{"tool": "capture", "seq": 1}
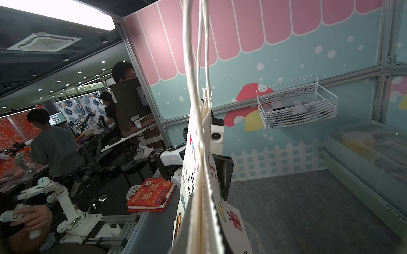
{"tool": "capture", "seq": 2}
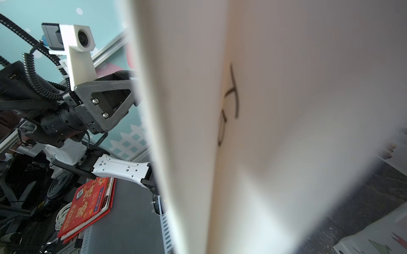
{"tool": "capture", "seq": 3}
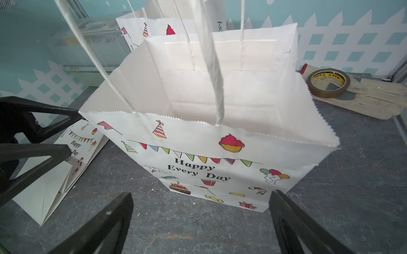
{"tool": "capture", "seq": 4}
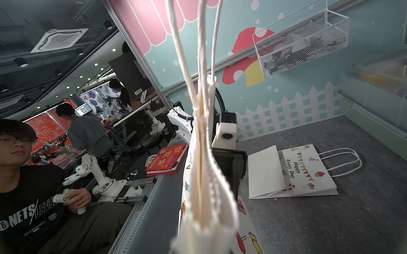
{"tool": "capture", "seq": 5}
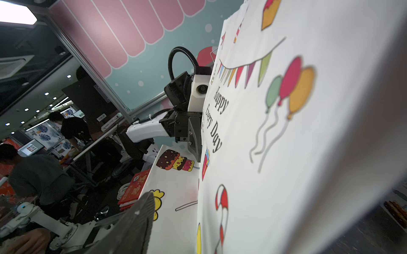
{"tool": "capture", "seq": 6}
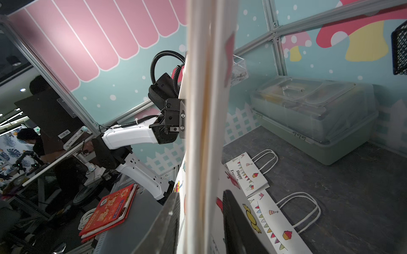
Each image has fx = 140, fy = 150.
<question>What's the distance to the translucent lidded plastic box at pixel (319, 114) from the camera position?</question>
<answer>17 inches</answer>
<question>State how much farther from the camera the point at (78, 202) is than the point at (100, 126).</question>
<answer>26 inches</answer>
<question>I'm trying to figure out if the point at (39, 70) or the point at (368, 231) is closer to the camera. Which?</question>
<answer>the point at (368, 231)</answer>
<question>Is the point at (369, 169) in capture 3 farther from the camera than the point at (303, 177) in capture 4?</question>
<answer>no</answer>
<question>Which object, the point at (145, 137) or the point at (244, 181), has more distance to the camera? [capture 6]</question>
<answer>the point at (244, 181)</answer>
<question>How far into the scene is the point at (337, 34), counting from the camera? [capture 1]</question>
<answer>22 inches</answer>
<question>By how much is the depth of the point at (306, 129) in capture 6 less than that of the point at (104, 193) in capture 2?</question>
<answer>6 inches</answer>
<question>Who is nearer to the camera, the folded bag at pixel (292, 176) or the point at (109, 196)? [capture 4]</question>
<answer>the folded bag at pixel (292, 176)</answer>
